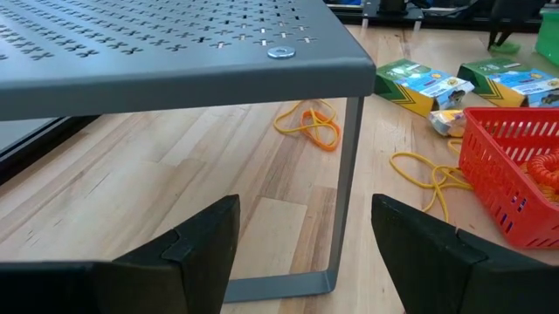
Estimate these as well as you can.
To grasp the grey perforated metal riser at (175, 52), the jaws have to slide left.
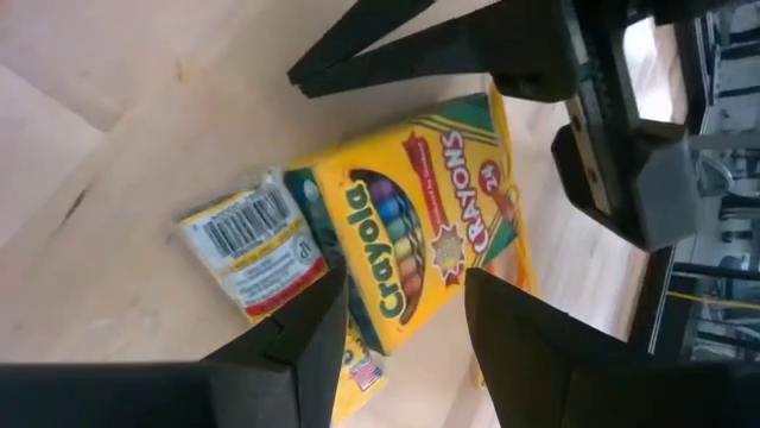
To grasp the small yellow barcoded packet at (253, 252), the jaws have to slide left.
